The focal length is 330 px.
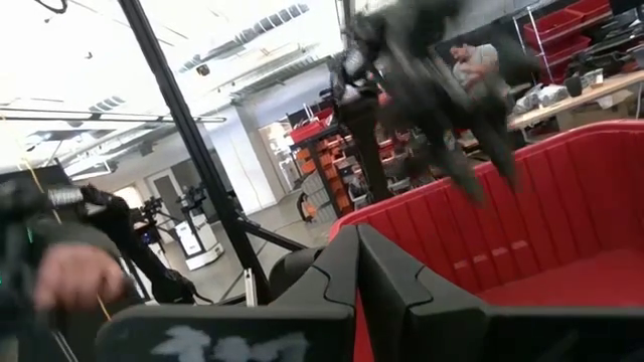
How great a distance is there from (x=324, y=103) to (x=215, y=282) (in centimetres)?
246.8

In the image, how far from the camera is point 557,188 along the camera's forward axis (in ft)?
1.654

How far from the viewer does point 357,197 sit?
8.102 feet

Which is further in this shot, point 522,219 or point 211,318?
point 522,219

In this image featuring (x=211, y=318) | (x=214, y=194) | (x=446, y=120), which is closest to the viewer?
(x=211, y=318)

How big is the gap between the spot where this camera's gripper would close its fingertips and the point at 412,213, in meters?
0.435

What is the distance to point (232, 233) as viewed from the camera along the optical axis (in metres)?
0.810

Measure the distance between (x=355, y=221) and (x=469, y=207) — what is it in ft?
0.602

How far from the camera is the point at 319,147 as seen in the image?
8.742ft

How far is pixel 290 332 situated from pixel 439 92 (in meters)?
0.338

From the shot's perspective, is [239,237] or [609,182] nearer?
[609,182]

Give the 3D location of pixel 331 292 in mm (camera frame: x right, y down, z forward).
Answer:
(2, 21, 62)

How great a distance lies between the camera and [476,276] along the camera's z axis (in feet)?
1.763

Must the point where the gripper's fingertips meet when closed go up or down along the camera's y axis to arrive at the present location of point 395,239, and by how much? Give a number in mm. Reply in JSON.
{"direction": "down", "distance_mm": 75}

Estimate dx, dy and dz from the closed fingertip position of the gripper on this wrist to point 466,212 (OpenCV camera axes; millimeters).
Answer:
(220, 30, 411)

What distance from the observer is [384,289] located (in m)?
0.071

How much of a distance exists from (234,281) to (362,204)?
1.948 m

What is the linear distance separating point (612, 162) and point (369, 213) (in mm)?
355

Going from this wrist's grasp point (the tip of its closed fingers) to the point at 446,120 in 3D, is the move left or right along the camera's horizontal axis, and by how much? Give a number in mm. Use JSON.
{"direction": "right", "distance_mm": 117}

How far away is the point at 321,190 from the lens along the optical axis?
9.199ft

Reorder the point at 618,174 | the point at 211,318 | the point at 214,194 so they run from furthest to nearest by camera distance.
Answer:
the point at 214,194 > the point at 618,174 > the point at 211,318

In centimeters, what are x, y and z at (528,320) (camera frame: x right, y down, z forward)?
(2.2, 1.5, 3.4)

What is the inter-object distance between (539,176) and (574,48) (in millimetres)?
4350

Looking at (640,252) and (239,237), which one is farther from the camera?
(239,237)

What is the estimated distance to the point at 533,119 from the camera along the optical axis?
213.2 centimetres

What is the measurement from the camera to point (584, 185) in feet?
1.628

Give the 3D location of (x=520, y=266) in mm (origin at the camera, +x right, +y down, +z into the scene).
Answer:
(326, 139, 531)
